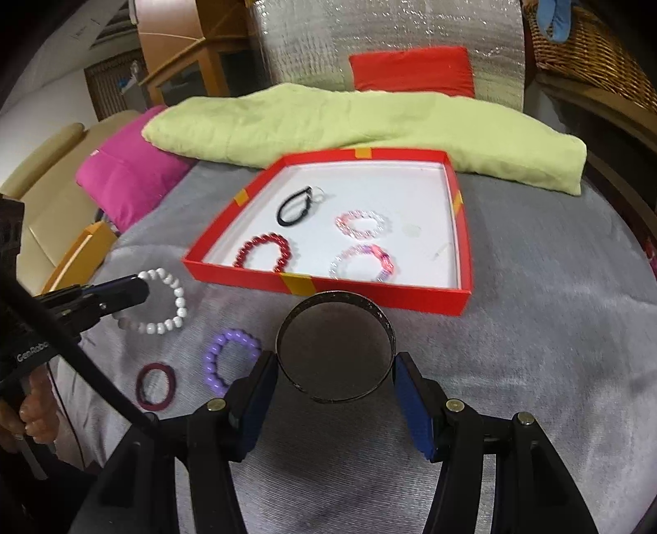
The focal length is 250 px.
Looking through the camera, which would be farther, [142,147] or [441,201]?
[142,147]

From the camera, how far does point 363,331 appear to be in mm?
126

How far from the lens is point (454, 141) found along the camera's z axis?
304mm

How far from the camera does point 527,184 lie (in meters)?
0.293

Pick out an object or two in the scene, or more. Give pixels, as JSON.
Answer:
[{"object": "dark red ring band", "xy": [157, 387]}, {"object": "red bead bracelet", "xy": [266, 253]}, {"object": "purple bead bracelet", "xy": [229, 362]}, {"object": "white bracelet", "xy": [172, 304]}, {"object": "dark metal bangle", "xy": [334, 306]}]

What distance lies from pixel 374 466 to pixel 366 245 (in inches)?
6.94

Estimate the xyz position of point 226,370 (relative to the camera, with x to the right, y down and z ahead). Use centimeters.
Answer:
(-7.8, 7.7, 17.0)

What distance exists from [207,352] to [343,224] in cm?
17.7

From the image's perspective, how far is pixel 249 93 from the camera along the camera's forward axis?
83.1cm

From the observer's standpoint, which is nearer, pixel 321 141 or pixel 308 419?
pixel 308 419

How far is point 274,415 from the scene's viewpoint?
14.0 centimetres

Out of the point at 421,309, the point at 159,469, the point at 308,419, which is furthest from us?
the point at 421,309

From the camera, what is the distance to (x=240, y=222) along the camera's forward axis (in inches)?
12.11

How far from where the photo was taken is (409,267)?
0.676 feet

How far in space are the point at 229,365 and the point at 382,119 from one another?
39.0 centimetres

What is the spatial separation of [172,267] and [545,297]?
0.411 metres

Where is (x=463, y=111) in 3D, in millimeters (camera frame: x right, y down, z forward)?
(221, -265, 321)

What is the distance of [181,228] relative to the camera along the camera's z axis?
348mm
